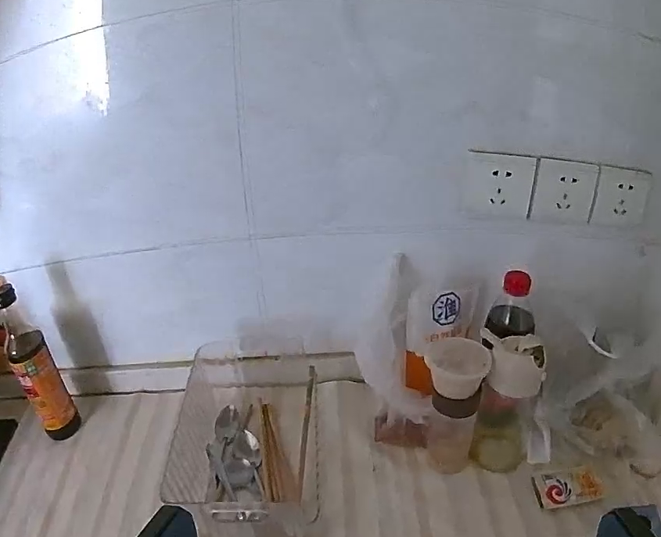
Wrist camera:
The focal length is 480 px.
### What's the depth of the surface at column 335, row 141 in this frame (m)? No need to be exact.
0.55 m

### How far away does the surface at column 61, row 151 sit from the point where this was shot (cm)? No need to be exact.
54 cm

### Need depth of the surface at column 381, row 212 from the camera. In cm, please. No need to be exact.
59 cm

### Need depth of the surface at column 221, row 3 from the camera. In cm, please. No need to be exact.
47 cm

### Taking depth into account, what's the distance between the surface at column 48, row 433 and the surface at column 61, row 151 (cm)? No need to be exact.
40 cm

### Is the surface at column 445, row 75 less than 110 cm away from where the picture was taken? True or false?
true

